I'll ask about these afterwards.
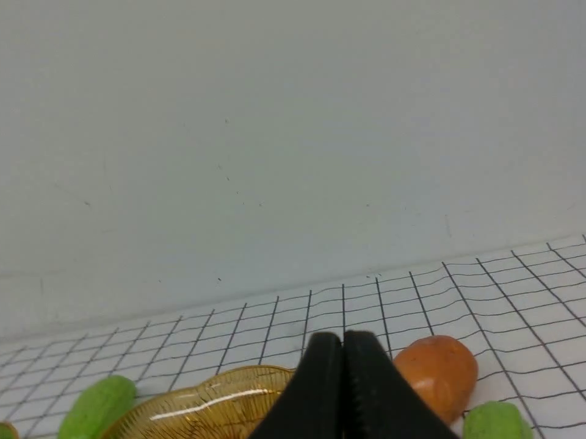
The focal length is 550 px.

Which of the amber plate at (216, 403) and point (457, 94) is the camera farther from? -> point (457, 94)
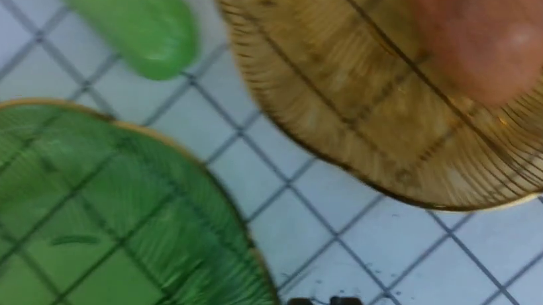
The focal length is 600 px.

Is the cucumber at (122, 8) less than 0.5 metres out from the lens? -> Yes
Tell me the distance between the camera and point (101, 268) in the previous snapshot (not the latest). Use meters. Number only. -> 0.833
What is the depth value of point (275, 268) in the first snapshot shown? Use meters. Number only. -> 0.823
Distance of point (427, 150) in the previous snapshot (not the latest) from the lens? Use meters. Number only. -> 0.750
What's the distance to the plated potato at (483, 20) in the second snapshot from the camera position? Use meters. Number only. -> 0.268
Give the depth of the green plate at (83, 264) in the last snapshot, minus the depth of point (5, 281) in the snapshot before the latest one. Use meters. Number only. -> -0.498
